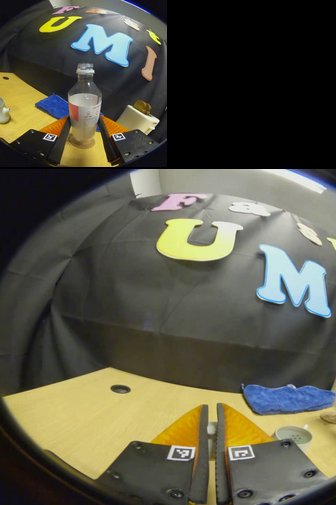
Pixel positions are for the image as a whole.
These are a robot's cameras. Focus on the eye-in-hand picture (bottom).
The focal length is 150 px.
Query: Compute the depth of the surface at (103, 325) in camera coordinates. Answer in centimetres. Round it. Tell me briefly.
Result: Relative to the camera, the surface at (103, 325) sits at a depth of 55 centimetres.
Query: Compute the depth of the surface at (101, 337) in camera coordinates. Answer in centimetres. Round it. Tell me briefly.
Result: Relative to the camera, the surface at (101, 337) sits at a depth of 56 centimetres.
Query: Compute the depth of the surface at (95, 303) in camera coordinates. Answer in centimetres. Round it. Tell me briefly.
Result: Relative to the camera, the surface at (95, 303) sits at a depth of 56 centimetres.
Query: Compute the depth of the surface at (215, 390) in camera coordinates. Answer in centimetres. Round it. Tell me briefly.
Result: Relative to the camera, the surface at (215, 390) sits at a depth of 49 centimetres.
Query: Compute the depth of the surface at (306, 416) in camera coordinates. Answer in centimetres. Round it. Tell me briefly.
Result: Relative to the camera, the surface at (306, 416) sits at a depth of 23 centimetres.
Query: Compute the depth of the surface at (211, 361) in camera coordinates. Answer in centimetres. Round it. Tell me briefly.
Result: Relative to the camera, the surface at (211, 361) sits at a depth of 48 centimetres.
